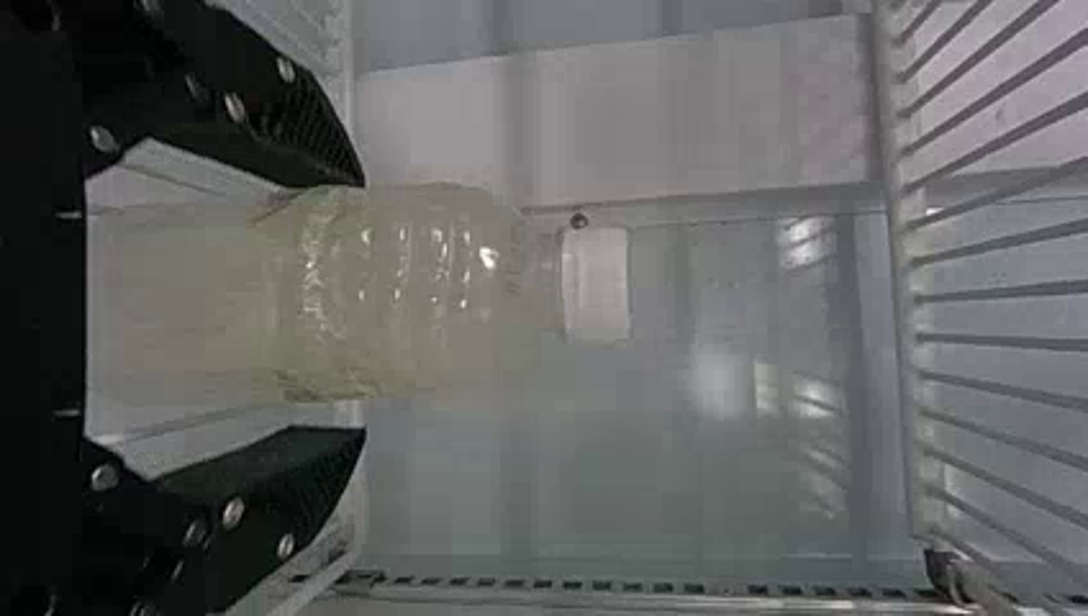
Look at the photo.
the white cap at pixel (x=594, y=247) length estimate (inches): 1.2
